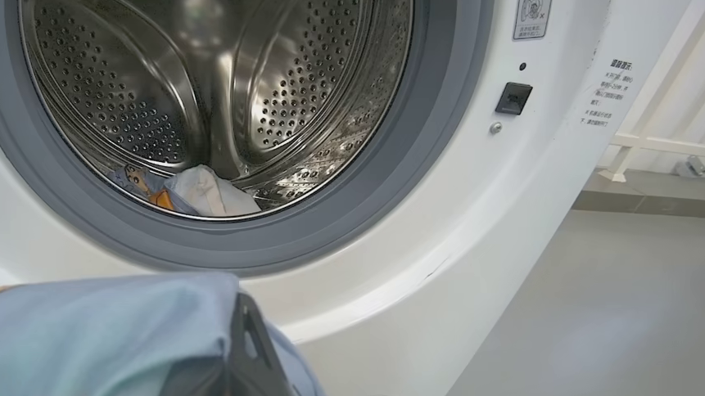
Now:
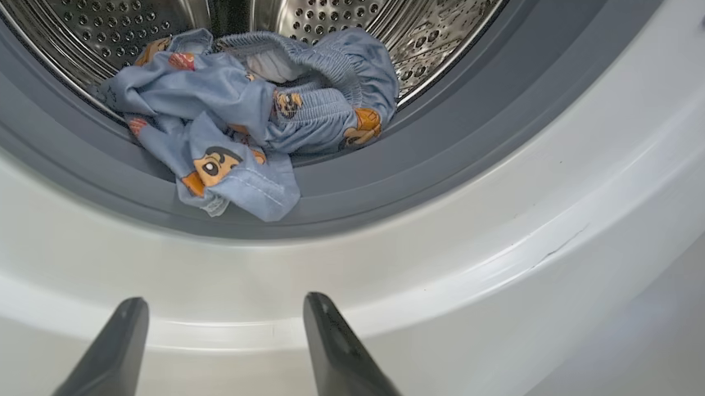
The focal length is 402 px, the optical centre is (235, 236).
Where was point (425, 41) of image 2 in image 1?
[362, 119]
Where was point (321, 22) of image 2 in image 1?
[284, 107]
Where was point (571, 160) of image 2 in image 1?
[429, 216]
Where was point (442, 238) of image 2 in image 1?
[357, 269]
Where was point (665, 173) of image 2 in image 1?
[490, 220]
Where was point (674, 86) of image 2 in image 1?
[482, 169]
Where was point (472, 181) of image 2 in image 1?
[368, 232]
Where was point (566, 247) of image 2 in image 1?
[439, 270]
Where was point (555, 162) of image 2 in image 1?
[419, 218]
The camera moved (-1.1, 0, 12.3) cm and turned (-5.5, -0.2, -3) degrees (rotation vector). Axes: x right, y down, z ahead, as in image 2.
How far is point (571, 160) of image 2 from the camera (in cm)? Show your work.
Same point in image 1: (429, 216)
Lens distortion: too large to triangulate
Depth ≈ 20.0 cm
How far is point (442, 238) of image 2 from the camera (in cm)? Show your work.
Same point in image 1: (357, 269)
Lens distortion: small
Without the rotation = (357, 269) rotated by (5.5, 0.2, 3) degrees = (357, 237)
Parallax in x = 357 − 442 = -85 px
Pixels from centre = 357 − 235 = 122 px
Depth = (focal length × move right − pixels from centre × move ahead) / parallax = (402 × (-1.1) − 122 × 12.3) / (-85) = (-442.2 − 1500.6) / (-85) = -1942.8 / (-85) = 22.9 cm
